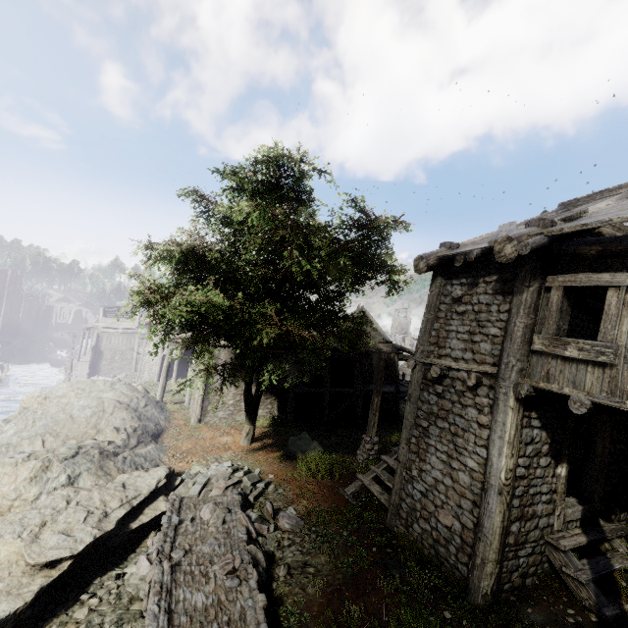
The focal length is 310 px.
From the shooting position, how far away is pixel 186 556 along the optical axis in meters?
6.98

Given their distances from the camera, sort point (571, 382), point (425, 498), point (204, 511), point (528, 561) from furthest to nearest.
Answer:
point (204, 511) > point (425, 498) > point (528, 561) > point (571, 382)

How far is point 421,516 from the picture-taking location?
7.88 metres

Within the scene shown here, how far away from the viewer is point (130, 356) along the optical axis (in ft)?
147

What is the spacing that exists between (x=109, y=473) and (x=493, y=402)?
12014mm

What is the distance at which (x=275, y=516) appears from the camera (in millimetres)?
9383

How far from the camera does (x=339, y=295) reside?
14758mm

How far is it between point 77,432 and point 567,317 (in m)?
18.5

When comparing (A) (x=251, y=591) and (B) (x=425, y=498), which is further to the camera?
(B) (x=425, y=498)

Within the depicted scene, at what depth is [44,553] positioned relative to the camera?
6.56 metres

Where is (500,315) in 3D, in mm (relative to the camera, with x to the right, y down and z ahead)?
(4214, 33, 7078)

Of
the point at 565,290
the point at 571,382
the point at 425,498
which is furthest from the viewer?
the point at 425,498

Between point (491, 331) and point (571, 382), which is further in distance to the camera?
point (491, 331)

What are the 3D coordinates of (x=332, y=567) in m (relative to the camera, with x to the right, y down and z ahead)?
(0.42, 5.93, 7.34)

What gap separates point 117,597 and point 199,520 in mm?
2146

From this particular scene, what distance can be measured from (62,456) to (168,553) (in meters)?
6.08

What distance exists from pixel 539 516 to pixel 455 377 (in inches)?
127

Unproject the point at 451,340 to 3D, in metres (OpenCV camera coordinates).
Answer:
(3.58, 0.68, 8.16)

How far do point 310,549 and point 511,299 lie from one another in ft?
25.4

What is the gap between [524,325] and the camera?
6.47 m

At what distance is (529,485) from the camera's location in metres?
6.59

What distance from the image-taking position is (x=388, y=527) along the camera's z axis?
878cm

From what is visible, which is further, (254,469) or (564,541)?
(254,469)
